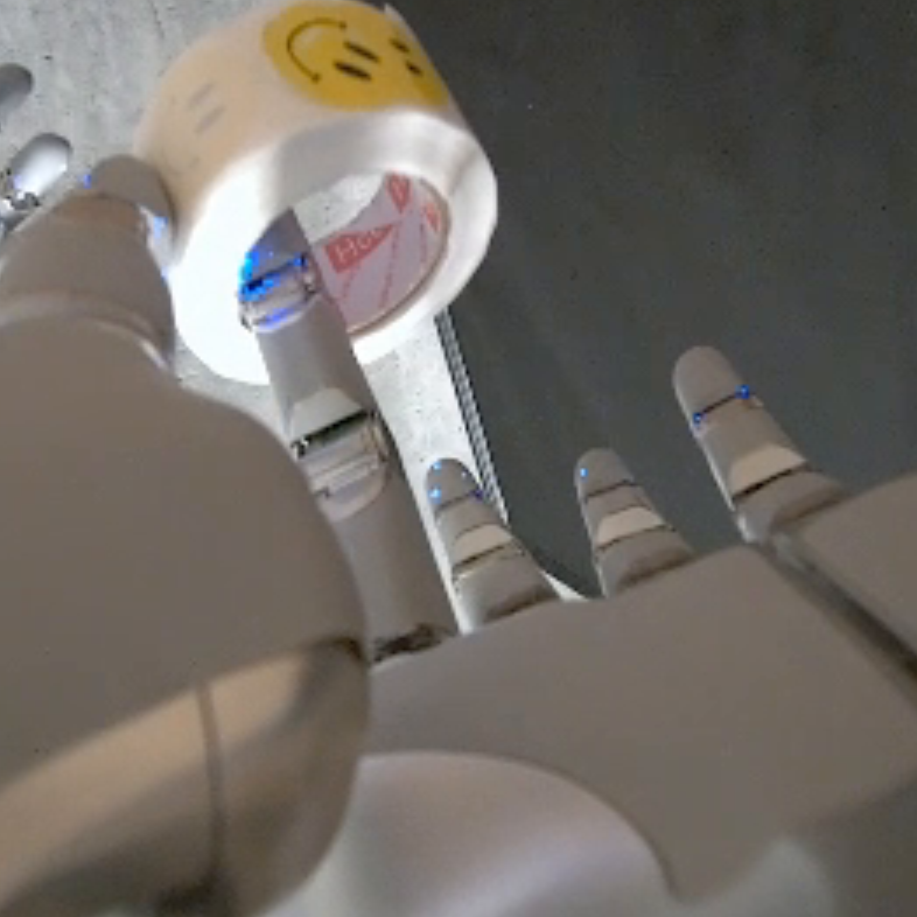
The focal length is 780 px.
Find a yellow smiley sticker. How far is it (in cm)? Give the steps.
Location: (344, 50)
Edge pixels: (271, 56), (425, 56)
Size in the image = 425 - 271 = 154 px
True size ≈ 2.8 cm
Distance from the camera = focal length · true size / size in the image = 780 · 2.8 / 154 = 14.2 cm
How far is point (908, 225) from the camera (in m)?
0.482
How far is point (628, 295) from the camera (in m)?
0.714
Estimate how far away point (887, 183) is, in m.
0.482
